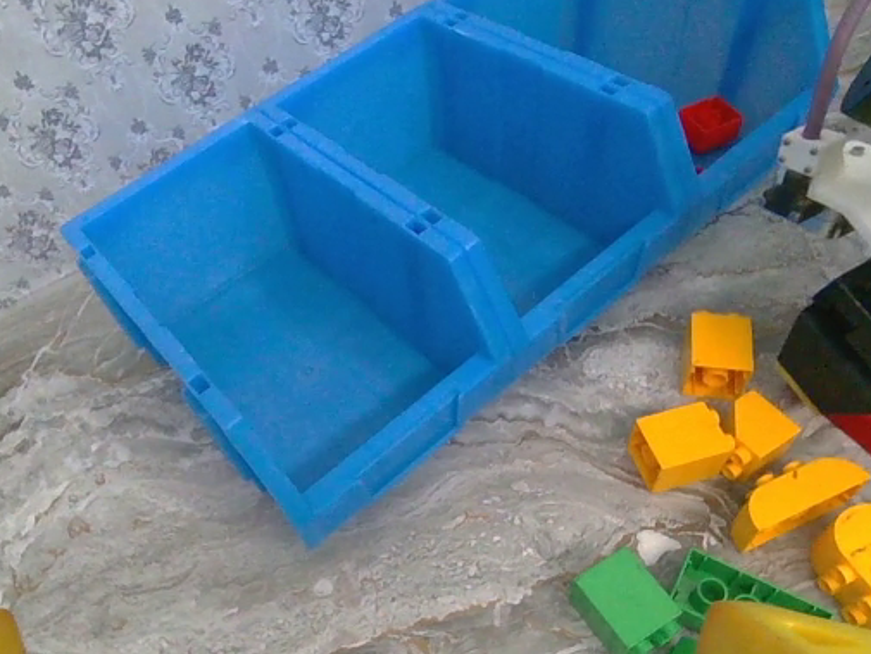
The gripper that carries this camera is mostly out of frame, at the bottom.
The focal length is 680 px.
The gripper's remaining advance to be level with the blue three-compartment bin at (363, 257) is 357 mm.
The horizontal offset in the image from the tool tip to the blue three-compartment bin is 5 mm to the right.
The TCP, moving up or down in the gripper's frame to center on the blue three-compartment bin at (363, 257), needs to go 39 mm down.
